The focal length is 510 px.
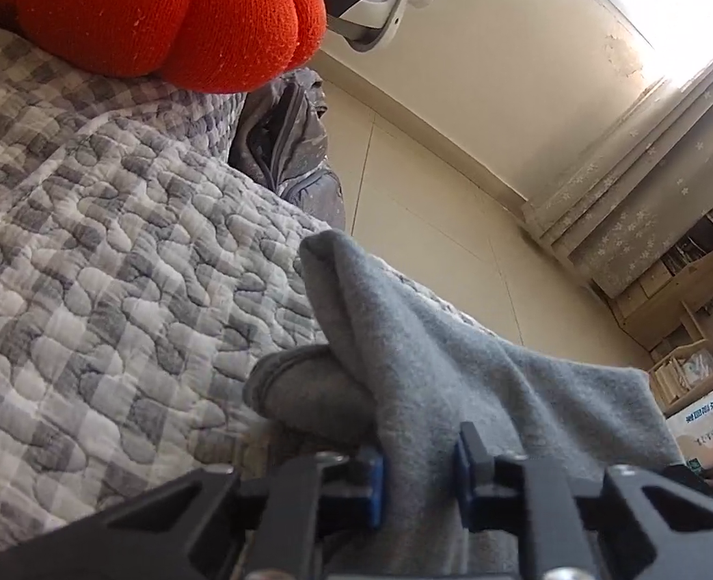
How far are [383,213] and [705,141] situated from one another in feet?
5.095

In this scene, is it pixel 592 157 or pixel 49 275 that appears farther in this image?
pixel 592 157

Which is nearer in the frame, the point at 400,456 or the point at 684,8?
the point at 400,456

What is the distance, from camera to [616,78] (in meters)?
1.970

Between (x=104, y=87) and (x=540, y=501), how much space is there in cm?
39.0

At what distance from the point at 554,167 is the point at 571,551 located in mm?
2439

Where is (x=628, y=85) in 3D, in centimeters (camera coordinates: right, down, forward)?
(122.0, -96.7, 197.6)

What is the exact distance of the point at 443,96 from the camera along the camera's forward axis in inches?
83.80

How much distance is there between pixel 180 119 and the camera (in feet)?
1.350

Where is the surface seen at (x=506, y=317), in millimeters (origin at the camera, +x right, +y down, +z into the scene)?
(474, 87, 1566)

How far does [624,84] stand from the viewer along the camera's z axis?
1.978 meters

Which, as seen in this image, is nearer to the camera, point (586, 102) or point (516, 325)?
point (516, 325)

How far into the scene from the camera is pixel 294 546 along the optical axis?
6.9 centimetres

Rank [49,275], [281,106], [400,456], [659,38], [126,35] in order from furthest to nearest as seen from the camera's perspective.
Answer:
[659,38] > [281,106] > [126,35] > [49,275] > [400,456]

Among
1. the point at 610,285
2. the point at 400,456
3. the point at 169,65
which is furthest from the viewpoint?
the point at 610,285

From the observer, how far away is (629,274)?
2240 millimetres

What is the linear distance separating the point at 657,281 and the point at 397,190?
142.1cm

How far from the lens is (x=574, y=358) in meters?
1.702

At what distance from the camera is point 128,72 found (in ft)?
1.093

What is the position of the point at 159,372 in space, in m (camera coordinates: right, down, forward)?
(-0.086, 0.034, 0.208)

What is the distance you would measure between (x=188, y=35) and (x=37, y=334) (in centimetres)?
25.8

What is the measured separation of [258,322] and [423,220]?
1.450 metres

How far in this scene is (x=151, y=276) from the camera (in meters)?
0.237
